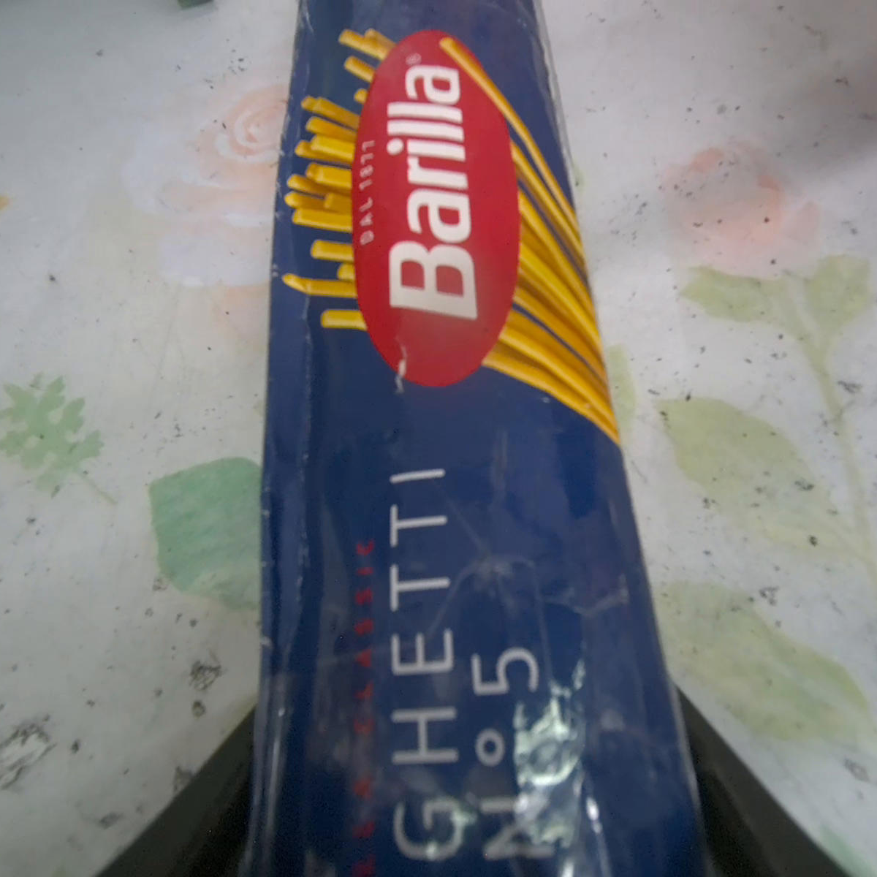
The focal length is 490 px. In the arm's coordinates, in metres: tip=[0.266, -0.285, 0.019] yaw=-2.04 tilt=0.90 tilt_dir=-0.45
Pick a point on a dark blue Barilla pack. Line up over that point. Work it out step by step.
Dark blue Barilla pack: pixel (471, 726)
Spot straight below the gripper: (471, 707)
Gap right in the image ≈ 0.001 m
Gap up in the image ≈ 0.000 m
Image right, in the arm's axes = (cos(yaw), sin(yaw)) = (cos(-2.04), sin(-2.04)) = (-0.452, -0.892)
Image up, in the arm's axes = (-sin(yaw), cos(yaw)) = (0.892, -0.452)
Move = gap right × image right + gap up × image up = 0.001 × (-0.452, -0.892) + 0.000 × (0.892, -0.452) = (0.000, -0.001) m
Goal = tip + move = (0.266, -0.285) + (0.000, -0.001) = (0.266, -0.286) m
Length of the move = √(0.000² + (-0.001)²) = 0.001 m
Lined up already (within 0.02 m)? 0.001 < 0.02, so yes
